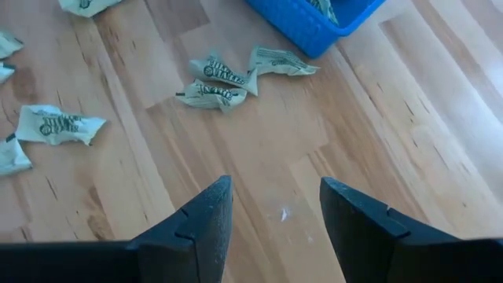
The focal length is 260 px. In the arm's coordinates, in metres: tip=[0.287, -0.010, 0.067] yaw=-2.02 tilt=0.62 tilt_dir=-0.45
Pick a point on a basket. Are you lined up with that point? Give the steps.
Basket: pixel (315, 19)
Where the gripper would land if lowered straight down: (269, 195)
Error right in the picture ≈ 0.031 m
Error up in the picture ≈ 0.120 m
Picture right, in the arm's axes = (cos(yaw), sin(yaw)) = (cos(-2.02), sin(-2.02)) = (-0.434, -0.901)
Picture up, in the arm's axes = (-sin(yaw), cos(yaw)) = (0.901, -0.434)
Move = error right × picture right + error up × picture up = 0.031 × (-0.434, -0.901) + 0.120 × (0.901, -0.434) = (0.095, -0.080) m
New position = tip + move = (0.287, -0.010) + (0.095, -0.080) = (0.382, -0.090) m
Distance to move = √(0.095² + (-0.080)²) = 0.124 m
Lined up (within 0.02 m)? 0.124 ≥ 0.02, so no
